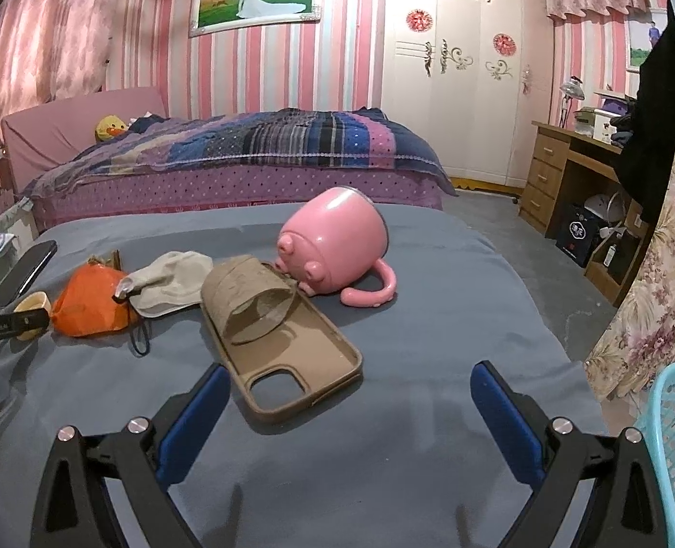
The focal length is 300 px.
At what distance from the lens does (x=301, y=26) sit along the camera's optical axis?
2039mm

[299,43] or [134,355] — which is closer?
[134,355]

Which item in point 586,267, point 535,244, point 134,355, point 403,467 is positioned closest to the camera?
point 403,467

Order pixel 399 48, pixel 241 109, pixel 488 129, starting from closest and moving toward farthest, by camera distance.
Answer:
pixel 399 48
pixel 488 129
pixel 241 109

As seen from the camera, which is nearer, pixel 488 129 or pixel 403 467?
pixel 403 467

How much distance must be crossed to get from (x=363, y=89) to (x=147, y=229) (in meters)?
2.735

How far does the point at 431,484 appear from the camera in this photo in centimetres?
11.3

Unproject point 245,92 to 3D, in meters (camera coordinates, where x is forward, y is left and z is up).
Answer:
(2.405, 0.919, 1.778)

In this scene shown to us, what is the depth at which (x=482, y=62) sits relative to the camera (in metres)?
1.719

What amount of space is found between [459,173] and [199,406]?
2.591 metres

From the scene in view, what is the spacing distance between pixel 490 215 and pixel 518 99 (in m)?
1.189

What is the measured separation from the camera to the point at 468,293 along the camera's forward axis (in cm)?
24.1

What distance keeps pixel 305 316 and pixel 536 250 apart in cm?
169.0

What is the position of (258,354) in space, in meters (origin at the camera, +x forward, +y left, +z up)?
(0.183, 0.052, -0.052)

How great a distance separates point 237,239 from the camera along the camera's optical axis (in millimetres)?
287

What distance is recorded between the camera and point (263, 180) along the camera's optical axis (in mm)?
956

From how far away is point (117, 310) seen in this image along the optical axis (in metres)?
0.189

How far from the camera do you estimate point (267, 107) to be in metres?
2.505

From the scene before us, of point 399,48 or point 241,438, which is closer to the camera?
point 241,438

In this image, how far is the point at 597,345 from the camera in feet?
1.787

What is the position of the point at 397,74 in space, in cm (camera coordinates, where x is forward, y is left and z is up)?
(183.8, -43.8, 150.9)

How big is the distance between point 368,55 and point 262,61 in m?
1.006

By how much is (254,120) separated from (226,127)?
0.642 ft
